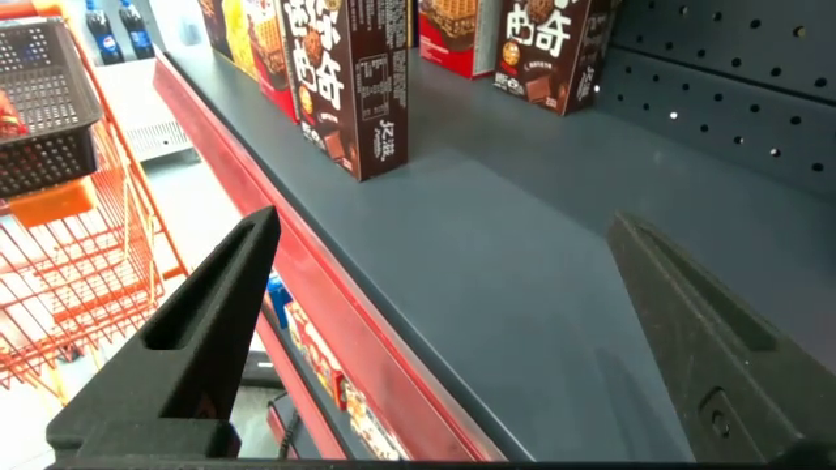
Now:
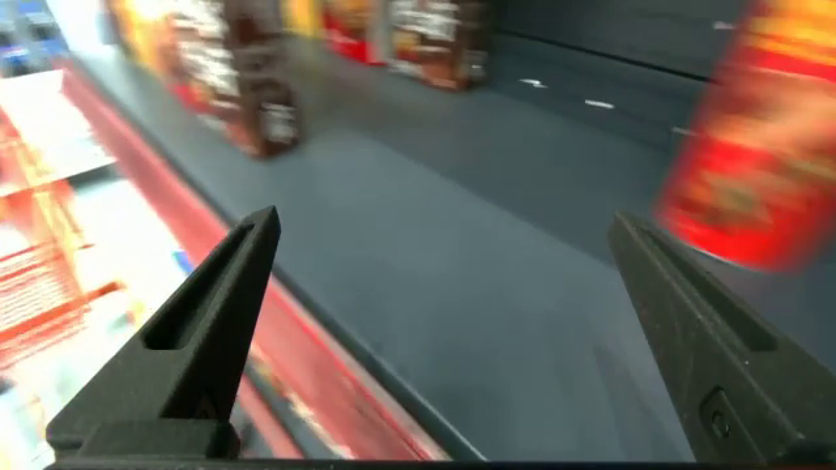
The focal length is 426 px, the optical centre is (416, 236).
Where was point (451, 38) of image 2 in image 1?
[556, 53]
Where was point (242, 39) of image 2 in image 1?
[355, 51]
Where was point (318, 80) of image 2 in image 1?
[409, 91]
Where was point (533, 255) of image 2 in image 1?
hidden
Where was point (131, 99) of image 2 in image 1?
[223, 103]
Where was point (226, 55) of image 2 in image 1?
[332, 66]
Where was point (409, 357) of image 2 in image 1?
[540, 433]
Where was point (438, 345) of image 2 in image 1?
[573, 421]
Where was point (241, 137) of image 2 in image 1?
[338, 152]
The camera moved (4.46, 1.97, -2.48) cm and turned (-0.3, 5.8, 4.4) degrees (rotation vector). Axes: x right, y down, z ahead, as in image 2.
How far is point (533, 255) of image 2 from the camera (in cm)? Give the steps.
Match in image 1: hidden, so can't triangulate
Depth by eye: about 26.4 cm
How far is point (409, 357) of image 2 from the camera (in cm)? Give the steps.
Match in image 1: (540, 433)
Lens distortion: small
With the camera's turn undone = (540, 433) rotated by (0.3, -5.8, -4.4) degrees = (508, 417)
Disparity in x = 508 - 409 = 99 px
Pixels from centre = 508 - 416 = 92 px
Depth = (focal length * move right - pixels from centre * move ahead) / disparity = (426 * 4.46 - 92 * (-2.48)) / 99 = (1899.96 - (-228.16)) / 99 = 2128.12 / 99 = 21.5 cm
